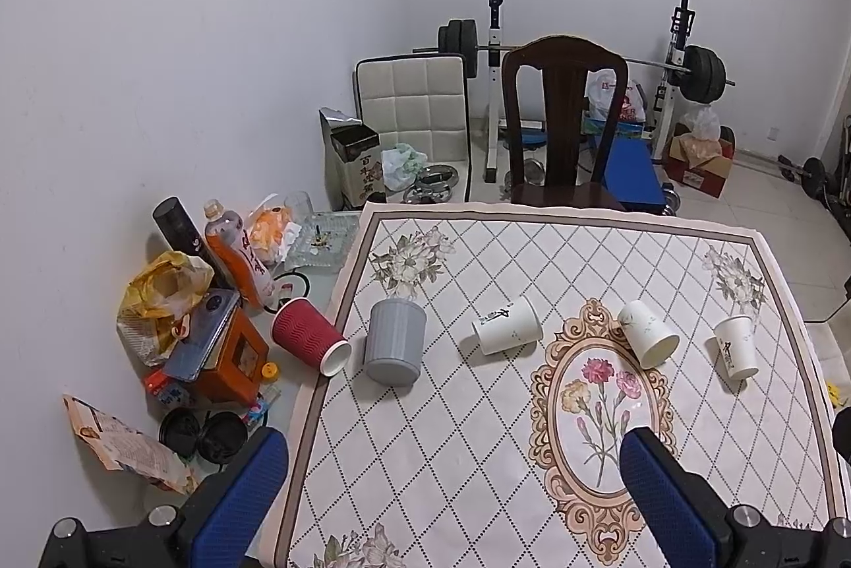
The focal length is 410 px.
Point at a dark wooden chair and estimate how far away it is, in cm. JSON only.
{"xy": [564, 121], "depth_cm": 120.3}
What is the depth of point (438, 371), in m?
0.59
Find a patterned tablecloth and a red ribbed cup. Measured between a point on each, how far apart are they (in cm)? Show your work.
Patterned tablecloth: at (449, 458), depth ≈ 50.9 cm
Red ribbed cup: at (307, 336), depth ≈ 56.1 cm
Offset in the image plane ≈ 25.9 cm
Depth offset = 56.1 − 50.9 = 5.2 cm
Total distance = √(offset in the image plane² + depth offset²) = √(25.9² + 5.2²) = 26.4 cm
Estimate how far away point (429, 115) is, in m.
1.35
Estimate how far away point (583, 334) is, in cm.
61.0
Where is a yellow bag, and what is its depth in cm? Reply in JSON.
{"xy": [165, 286], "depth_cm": 51.0}
